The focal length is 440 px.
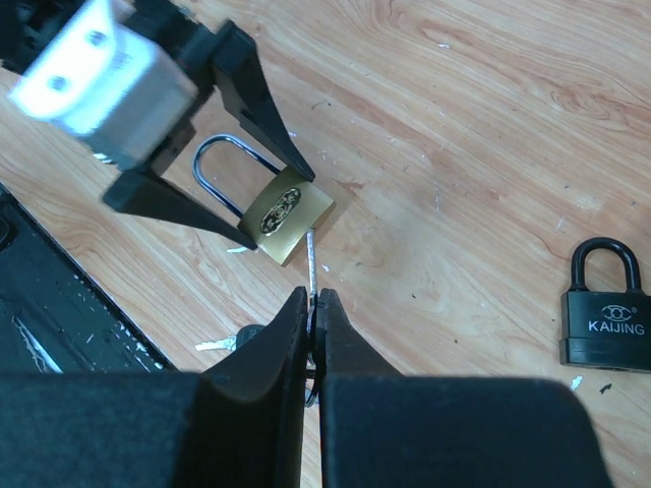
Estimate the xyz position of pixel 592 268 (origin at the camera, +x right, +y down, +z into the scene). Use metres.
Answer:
(0.189, 0.018, 0.304)

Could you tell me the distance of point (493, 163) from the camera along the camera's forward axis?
13.36 inches

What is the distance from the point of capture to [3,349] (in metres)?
0.392

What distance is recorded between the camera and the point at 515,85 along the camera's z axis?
13.83 inches

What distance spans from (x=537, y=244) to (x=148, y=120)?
10.81 inches

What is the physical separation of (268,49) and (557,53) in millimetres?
255

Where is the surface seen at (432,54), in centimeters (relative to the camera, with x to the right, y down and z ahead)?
(9.3, -16.5, 37.6)

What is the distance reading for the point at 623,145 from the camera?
1.050ft

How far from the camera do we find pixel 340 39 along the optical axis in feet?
1.316

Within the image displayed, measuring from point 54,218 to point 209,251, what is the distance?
6.70 inches

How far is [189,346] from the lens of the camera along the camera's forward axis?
35.7 centimetres

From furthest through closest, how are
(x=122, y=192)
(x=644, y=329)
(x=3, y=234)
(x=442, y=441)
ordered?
(x=3, y=234)
(x=644, y=329)
(x=122, y=192)
(x=442, y=441)

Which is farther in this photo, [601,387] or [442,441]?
[601,387]

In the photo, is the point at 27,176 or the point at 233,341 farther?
the point at 27,176

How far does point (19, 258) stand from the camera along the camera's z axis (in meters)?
0.416

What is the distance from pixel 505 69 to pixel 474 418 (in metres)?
0.387

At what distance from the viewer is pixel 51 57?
5.77 inches

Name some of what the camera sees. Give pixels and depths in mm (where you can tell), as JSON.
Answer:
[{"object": "key", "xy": [310, 259]}, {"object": "brass padlock", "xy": [286, 214], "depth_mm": 292}, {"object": "black padlock", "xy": [609, 320], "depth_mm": 270}]
